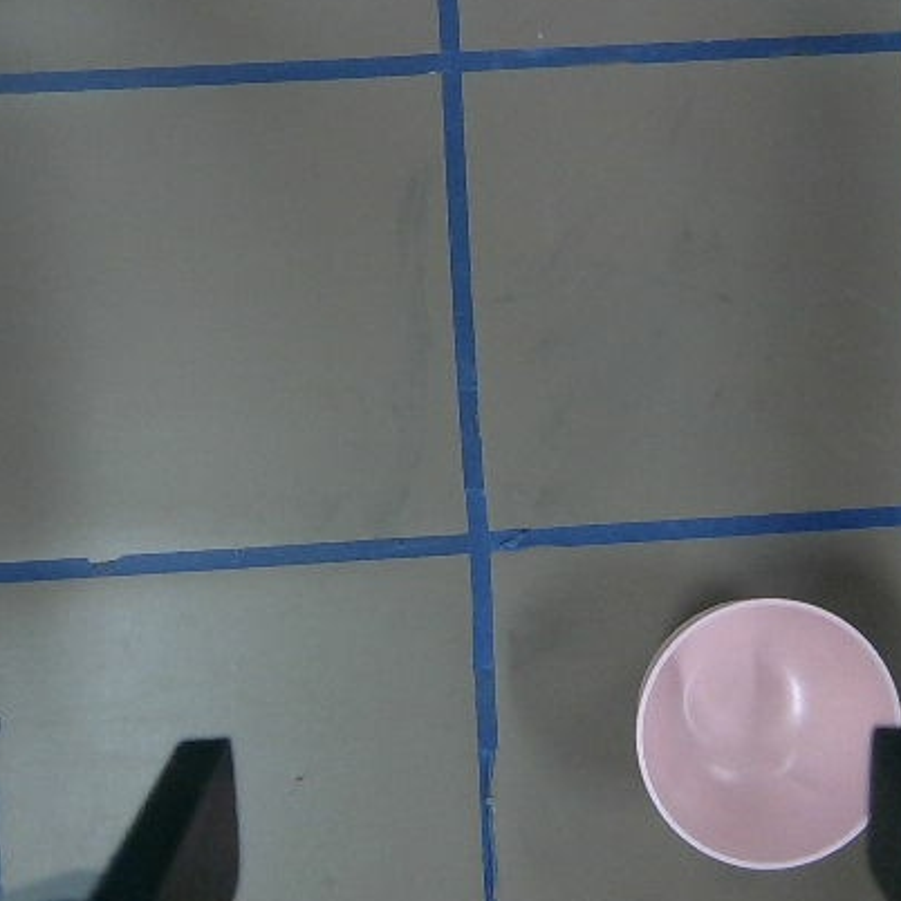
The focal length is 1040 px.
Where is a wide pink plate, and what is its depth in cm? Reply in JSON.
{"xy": [765, 698], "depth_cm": 50.6}
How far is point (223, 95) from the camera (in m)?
0.51
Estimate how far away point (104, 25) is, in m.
0.51
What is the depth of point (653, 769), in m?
0.47
